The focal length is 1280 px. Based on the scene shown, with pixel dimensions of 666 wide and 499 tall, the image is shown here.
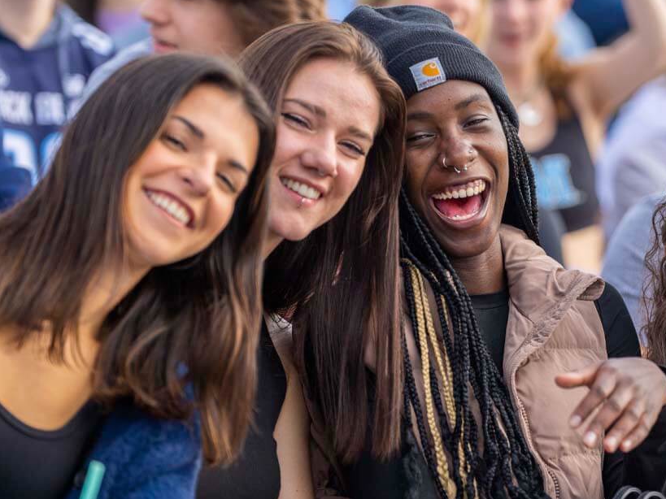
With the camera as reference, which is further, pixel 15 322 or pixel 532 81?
pixel 532 81

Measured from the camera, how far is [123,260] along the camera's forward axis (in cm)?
242

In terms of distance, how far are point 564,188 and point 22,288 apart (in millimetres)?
3479

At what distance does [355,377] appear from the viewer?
2941 mm

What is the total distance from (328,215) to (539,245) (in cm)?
70

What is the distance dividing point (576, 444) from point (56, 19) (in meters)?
2.86

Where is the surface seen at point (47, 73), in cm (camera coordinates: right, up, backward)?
(-105, 65, -480)

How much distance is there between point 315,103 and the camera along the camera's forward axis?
2.87 metres

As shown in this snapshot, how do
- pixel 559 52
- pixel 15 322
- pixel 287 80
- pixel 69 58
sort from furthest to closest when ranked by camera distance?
pixel 559 52 → pixel 69 58 → pixel 287 80 → pixel 15 322

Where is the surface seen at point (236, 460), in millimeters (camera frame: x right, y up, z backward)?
(-211, -460, -2809)

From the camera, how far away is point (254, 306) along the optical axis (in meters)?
2.66

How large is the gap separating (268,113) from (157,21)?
168 centimetres

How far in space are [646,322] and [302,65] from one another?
4.44ft

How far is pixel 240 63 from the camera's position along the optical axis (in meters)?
2.91

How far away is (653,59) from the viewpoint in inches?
219

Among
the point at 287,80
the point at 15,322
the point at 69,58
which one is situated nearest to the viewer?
the point at 15,322

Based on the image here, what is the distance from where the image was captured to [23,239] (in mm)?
2362

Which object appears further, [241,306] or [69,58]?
[69,58]

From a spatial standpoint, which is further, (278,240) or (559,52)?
(559,52)

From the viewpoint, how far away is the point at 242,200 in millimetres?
2642

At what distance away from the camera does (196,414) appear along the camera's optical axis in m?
2.62

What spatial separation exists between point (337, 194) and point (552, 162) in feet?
8.74

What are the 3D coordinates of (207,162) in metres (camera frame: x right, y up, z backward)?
(-0.24, 0.16, -2.44)
